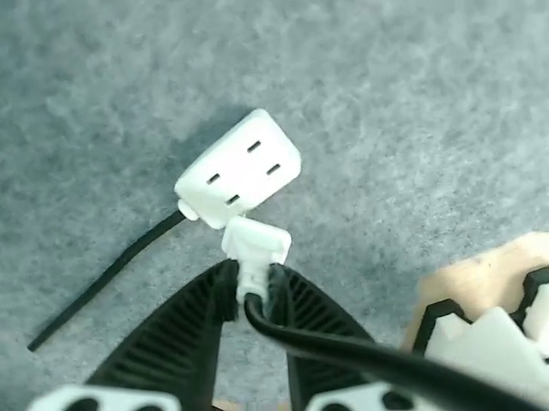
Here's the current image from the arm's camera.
How wide does the white plug at (254,160) measure?
-> 30 mm
camera to the white plug at (254,160) distance pls
(A) 154 mm
(B) 101 mm
(C) 67 mm
(D) 234 mm
-> (A) 154 mm
